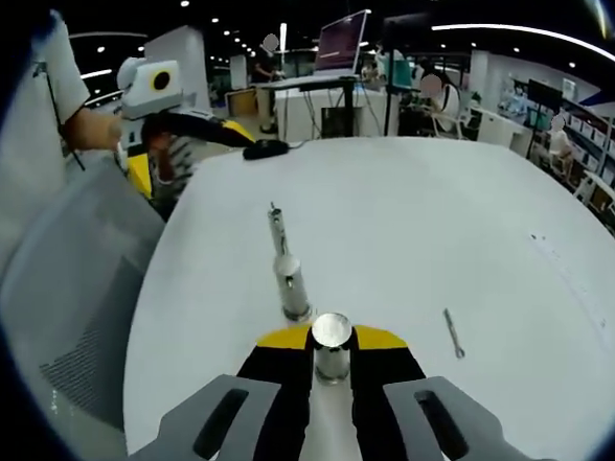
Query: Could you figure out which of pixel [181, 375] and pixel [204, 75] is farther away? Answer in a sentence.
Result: Between pixel [204, 75] and pixel [181, 375], the one that lies farther from the camera is pixel [204, 75].
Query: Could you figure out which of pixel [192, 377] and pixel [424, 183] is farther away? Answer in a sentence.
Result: Between pixel [424, 183] and pixel [192, 377], the one that lies farther from the camera is pixel [424, 183].
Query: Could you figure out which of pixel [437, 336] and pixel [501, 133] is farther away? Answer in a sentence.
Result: Between pixel [501, 133] and pixel [437, 336], the one that lies farther from the camera is pixel [501, 133].
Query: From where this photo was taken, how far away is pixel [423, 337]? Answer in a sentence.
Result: Along the camera's viewing axis, pixel [423, 337] is 158 mm out.
